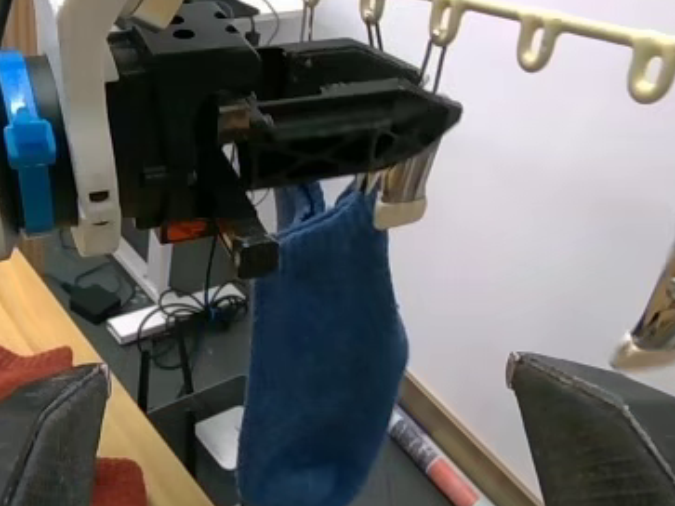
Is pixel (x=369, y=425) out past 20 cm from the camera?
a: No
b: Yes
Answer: b
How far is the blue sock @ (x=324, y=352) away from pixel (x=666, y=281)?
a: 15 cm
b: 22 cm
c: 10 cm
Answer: a
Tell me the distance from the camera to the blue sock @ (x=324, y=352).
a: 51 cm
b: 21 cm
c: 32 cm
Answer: c
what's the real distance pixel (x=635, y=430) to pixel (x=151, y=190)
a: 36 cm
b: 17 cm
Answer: b
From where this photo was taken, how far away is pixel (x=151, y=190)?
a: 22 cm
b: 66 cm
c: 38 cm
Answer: a
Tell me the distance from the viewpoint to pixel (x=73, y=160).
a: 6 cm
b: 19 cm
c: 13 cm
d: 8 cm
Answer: b
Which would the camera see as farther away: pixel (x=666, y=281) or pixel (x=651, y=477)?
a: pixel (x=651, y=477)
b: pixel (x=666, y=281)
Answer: b
